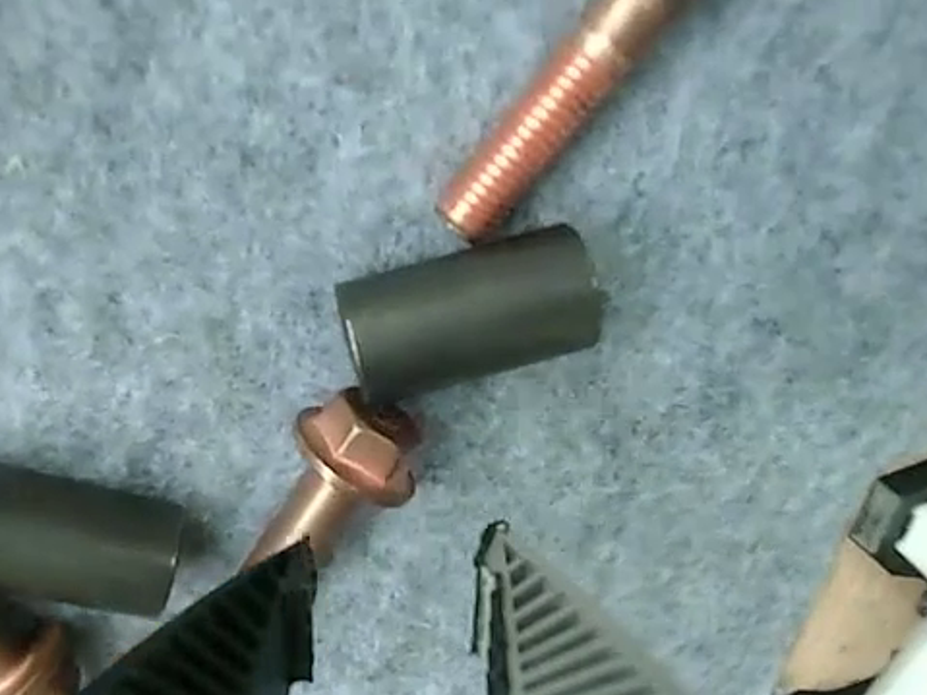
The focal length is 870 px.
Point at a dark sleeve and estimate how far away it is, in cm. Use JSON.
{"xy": [471, 312], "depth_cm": 11.5}
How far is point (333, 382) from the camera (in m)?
0.133
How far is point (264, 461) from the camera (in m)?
0.138
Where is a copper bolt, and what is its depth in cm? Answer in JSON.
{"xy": [349, 457], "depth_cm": 12.2}
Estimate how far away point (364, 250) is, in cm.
12.5
